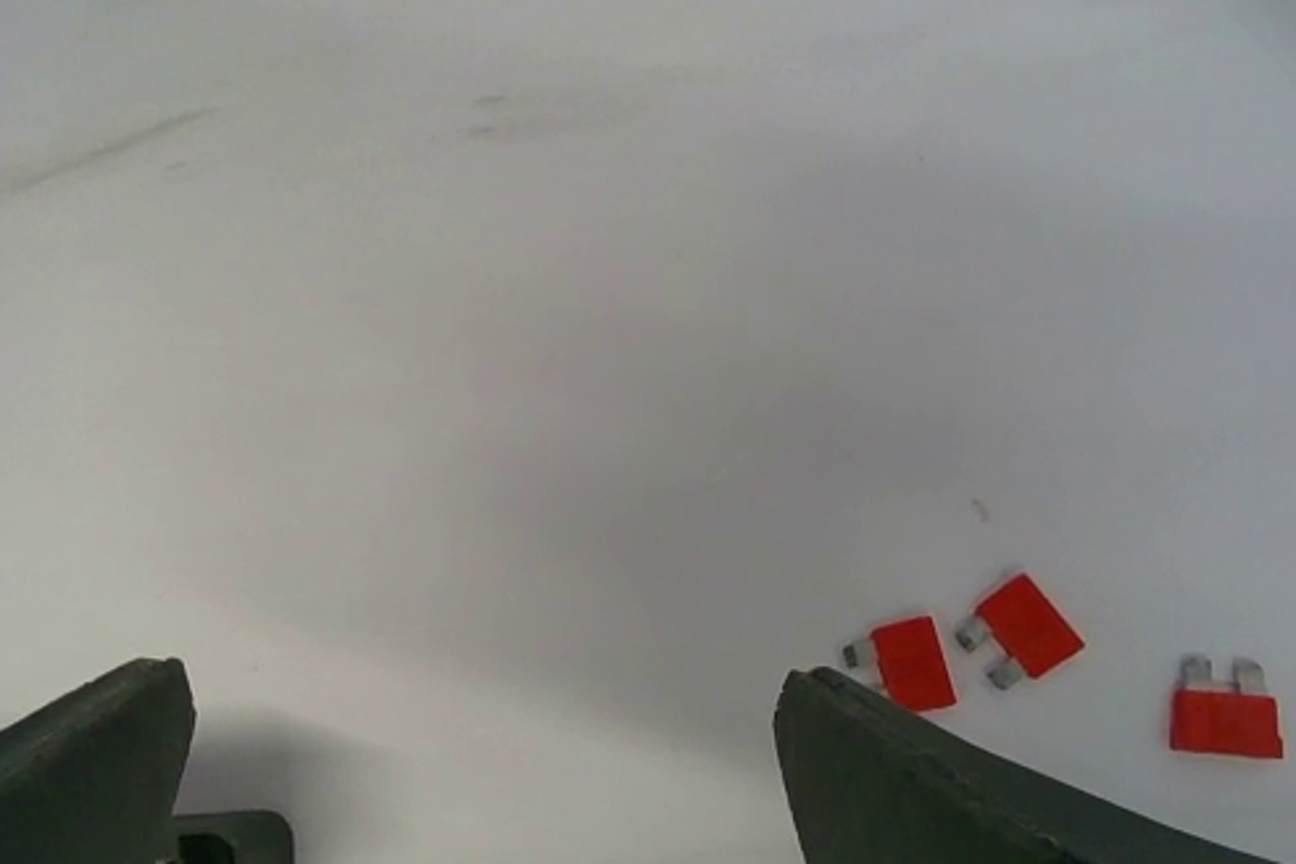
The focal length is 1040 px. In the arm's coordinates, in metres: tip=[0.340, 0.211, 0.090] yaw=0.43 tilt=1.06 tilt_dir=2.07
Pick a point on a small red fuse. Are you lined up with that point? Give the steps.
Small red fuse: at (1228, 720)
Spot straight below the gripper: (522, 707)
Gap right in the image ≈ 0.141 m
Gap up in the image ≈ -0.004 m
Image right, in the arm's axes = (cos(yaw), sin(yaw)) = (cos(0.43), sin(0.43)) = (0.909, 0.417)
Image up, in the arm's axes = (-sin(yaw), cos(yaw)) = (-0.417, 0.909)
Move = gap right × image right + gap up × image up = 0.141 × (0.909, 0.417) + (-0.004) × (-0.417, 0.909) = (0.130, 0.055) m
Goal = tip + move = (0.340, 0.211) + (0.130, 0.055) = (0.470, 0.266) m
Length of the move = √(0.130² + 0.055²) = 0.141 m
Lined up (within 0.02 m)? 0.141 ≥ 0.02, so no
